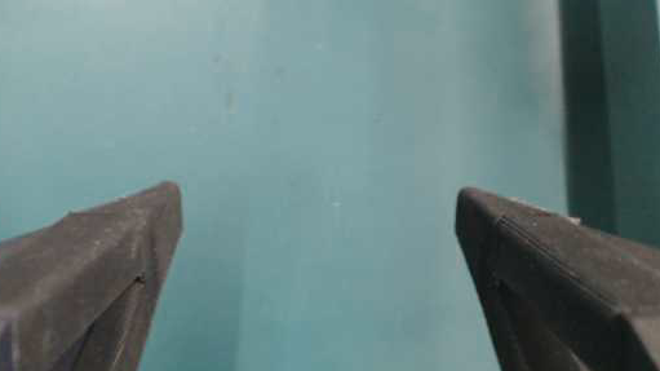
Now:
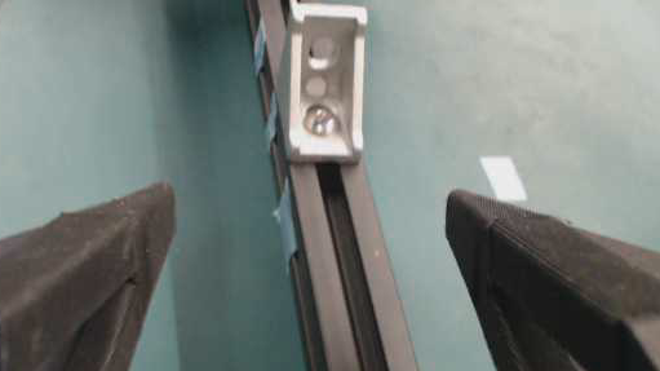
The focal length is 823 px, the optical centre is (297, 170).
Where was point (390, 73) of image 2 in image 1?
out of view
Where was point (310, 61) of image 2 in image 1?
out of view
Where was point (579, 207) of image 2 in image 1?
out of view
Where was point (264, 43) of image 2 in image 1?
out of view
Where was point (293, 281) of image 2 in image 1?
out of view
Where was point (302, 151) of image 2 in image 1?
out of view
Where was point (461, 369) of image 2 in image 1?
out of view
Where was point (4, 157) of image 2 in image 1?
[415, 0]
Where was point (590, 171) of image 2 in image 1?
out of view
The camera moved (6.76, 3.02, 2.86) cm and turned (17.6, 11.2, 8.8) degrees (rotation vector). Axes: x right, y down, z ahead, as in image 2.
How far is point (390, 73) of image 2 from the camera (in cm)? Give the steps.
Match in image 1: out of view, so can't triangulate
Estimated depth ≈ 28.8 cm
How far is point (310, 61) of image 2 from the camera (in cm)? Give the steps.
Match in image 1: out of view, so can't triangulate
Estimated depth ≈ 21.2 cm
